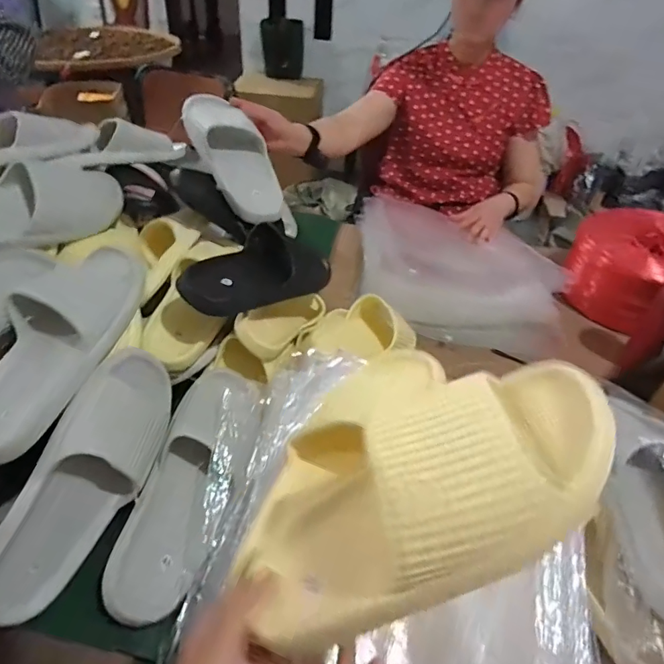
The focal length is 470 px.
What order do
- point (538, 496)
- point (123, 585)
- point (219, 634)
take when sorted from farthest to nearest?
1. point (123, 585)
2. point (219, 634)
3. point (538, 496)

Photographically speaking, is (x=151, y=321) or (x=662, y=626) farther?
(x=151, y=321)

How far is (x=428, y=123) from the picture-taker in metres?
1.101

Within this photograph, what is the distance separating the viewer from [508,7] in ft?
3.057

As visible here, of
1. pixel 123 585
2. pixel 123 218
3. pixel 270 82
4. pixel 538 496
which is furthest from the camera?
pixel 270 82

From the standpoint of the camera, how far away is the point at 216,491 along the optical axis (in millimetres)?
510

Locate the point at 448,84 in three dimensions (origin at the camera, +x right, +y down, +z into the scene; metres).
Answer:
(0.274, -0.586, 1.068)

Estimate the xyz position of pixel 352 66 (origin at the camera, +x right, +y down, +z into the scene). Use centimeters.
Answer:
(9.9, -129.7, 220.2)

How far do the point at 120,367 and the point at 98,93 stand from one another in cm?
233.8

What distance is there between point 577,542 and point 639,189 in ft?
6.950

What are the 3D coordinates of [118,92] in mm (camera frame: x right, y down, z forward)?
(-1066, -1200, 2279)

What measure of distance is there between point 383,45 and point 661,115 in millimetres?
1245

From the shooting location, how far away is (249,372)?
2.112 ft

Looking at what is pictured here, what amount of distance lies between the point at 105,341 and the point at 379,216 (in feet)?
1.944

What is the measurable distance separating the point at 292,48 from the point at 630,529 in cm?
232.4

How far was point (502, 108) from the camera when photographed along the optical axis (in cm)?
107.6

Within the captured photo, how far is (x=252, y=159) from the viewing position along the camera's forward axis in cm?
75.3

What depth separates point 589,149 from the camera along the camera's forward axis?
2058 millimetres

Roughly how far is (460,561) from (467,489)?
0.129 ft

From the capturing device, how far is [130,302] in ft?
1.873

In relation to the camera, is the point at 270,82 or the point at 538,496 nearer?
the point at 538,496

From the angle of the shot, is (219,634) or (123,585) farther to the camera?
(123,585)

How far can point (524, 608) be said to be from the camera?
422 mm
